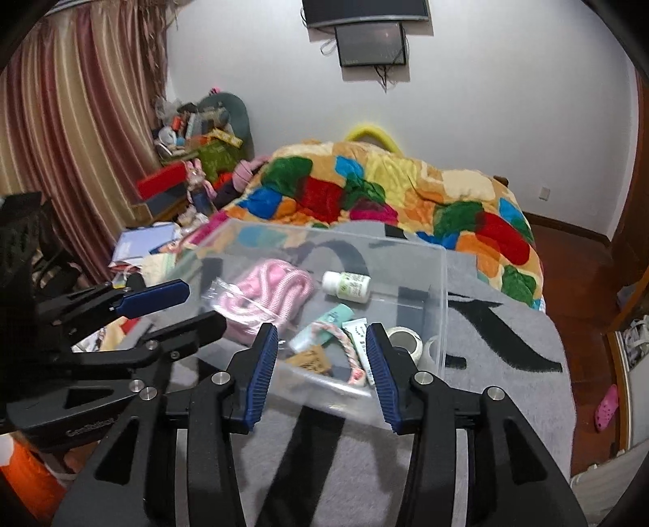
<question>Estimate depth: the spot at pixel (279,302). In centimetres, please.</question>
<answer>24.8 cm</answer>
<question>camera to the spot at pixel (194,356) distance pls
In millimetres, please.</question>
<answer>234 mm</answer>
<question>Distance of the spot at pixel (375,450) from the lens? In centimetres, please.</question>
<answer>15.0 cm</answer>
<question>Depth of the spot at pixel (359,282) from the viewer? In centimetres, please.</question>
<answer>25.9 cm</answer>
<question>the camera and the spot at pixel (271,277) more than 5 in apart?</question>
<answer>yes</answer>
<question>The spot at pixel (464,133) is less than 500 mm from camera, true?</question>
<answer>no</answer>
